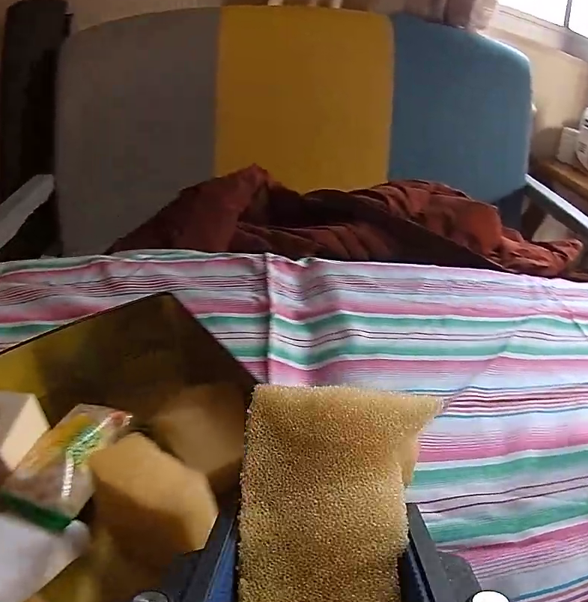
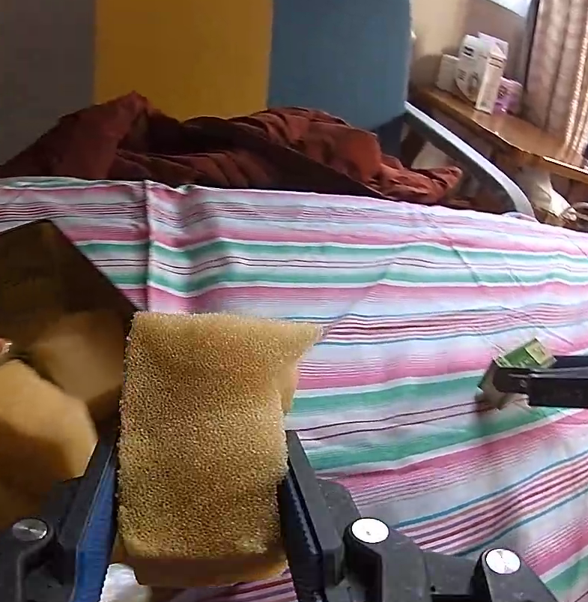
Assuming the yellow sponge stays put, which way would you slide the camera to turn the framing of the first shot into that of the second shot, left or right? right
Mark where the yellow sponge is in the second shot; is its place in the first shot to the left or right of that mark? right
